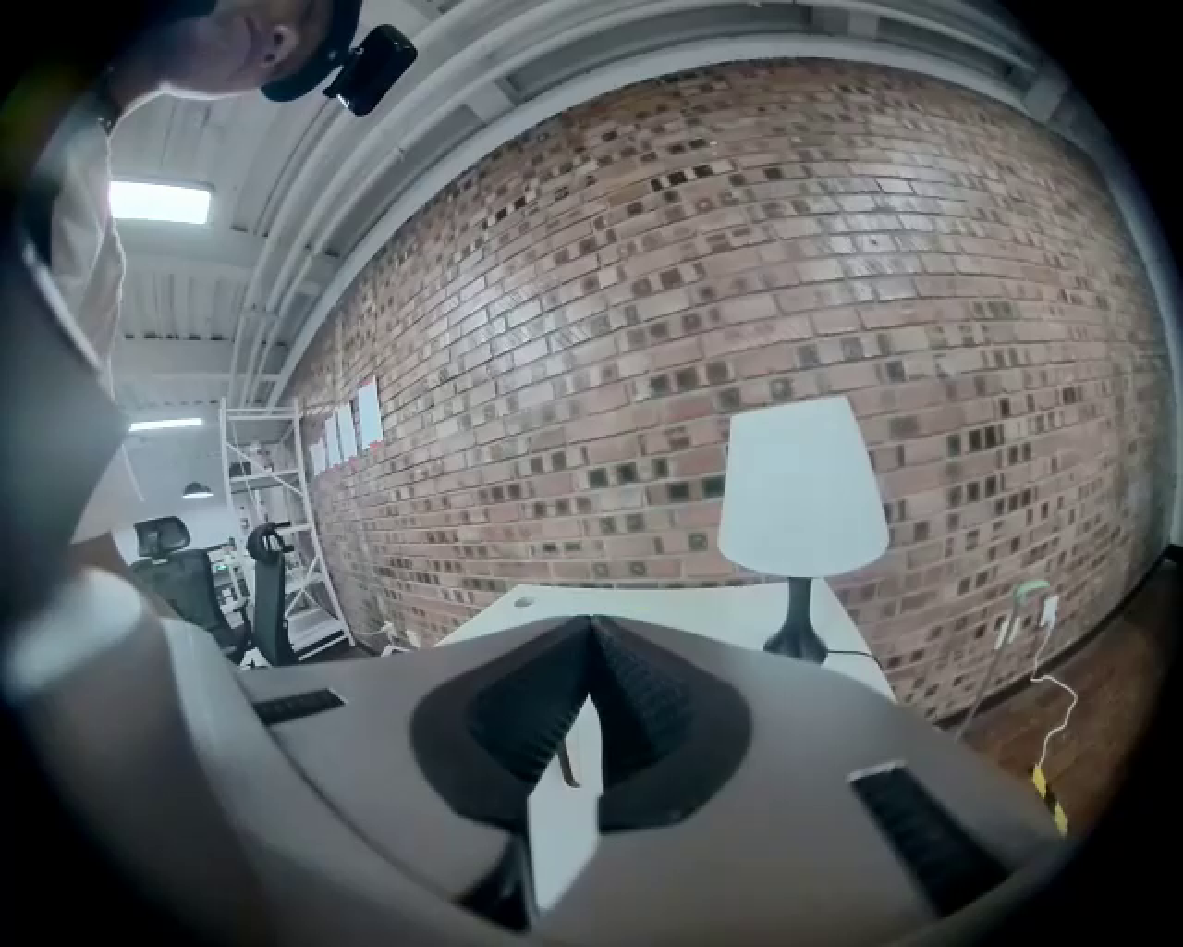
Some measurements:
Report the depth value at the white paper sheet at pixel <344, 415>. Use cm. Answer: roughly 112.5 cm
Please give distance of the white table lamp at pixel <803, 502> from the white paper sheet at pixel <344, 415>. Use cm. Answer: roughly 173.3 cm
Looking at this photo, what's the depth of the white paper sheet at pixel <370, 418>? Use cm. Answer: roughly 101.5 cm
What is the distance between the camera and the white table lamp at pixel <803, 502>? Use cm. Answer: roughly 23.1 cm
